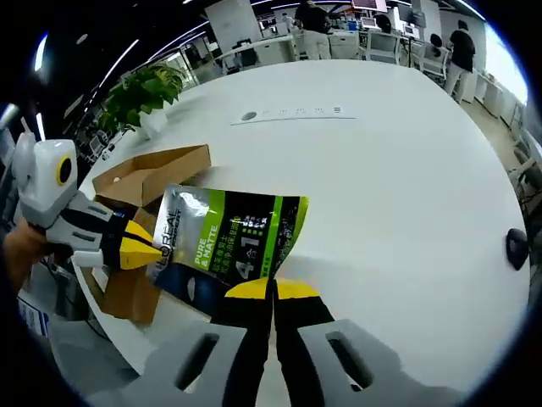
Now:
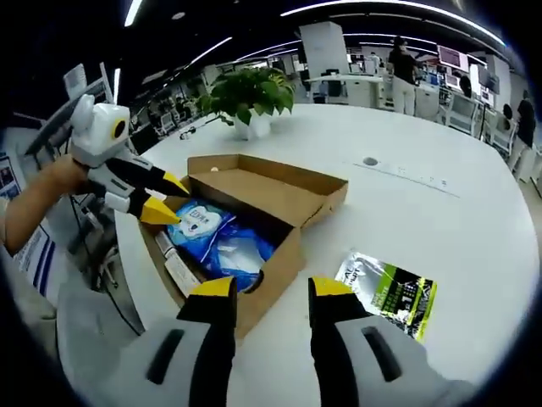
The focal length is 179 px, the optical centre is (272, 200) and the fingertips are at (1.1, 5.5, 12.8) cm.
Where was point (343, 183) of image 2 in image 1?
[195, 149]
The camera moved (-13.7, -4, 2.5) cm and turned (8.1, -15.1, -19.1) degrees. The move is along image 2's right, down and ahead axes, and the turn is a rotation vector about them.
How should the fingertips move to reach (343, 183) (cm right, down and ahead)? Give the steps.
In image 1: (195, 149)
Lens distortion: too large to triangulate
Depth: about 29.6 cm
Right of the camera: about 12.5 cm
Down from the camera: about -2.9 cm
Offset = (right, down, depth) - fingertips = (12.5, -2.9, 29.6) - (1.1, 5.5, 12.8) = (11.4, -8.4, 16.8) cm
Would closing now pinch that exact spot? no
